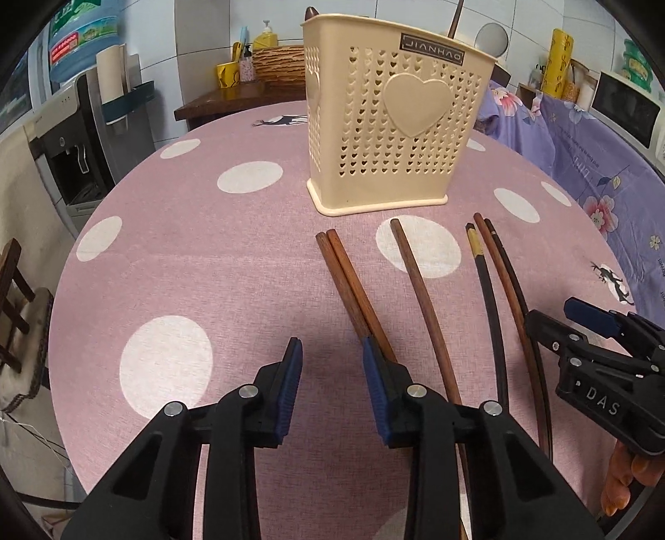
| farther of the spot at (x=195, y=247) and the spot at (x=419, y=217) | The spot at (x=419, y=217) |
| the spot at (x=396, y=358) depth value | 0.13 meters |
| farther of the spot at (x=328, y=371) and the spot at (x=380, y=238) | The spot at (x=380, y=238) |
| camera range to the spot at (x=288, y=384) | 0.08 meters |
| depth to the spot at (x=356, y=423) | 0.11 meters |
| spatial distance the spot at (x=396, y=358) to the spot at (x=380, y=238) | 0.09 meters |
